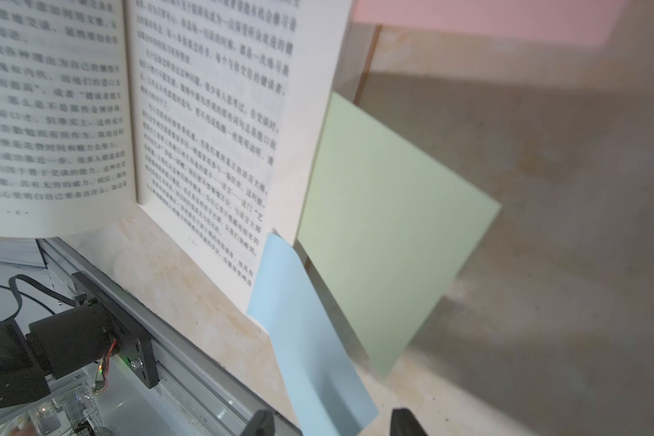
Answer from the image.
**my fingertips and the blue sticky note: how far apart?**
I'd put it at 3.1 centimeters.

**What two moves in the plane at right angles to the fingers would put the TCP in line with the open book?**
Slide 5.5 centimeters left and 8.0 centimeters up.

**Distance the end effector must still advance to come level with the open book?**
Approx. 7.3 centimeters.

